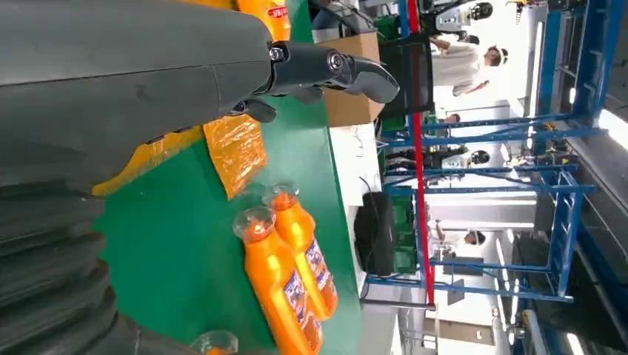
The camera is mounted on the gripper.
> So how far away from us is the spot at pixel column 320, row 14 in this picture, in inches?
28.9 inches, roughly.
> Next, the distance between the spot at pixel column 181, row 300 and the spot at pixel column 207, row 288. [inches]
Around 1.8 inches.
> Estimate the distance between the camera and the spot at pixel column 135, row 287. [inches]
12.2 inches.
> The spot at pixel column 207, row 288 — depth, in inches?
Approximately 16.1 inches.
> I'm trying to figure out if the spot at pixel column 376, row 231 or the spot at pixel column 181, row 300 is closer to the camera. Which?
The spot at pixel column 181, row 300 is the nearer one.
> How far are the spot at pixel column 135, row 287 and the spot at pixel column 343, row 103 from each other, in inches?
Just about 24.4 inches.
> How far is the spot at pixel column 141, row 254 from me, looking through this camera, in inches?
The spot at pixel column 141, row 254 sits about 12.5 inches away.
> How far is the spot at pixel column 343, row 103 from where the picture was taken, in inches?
31.4 inches from the camera.
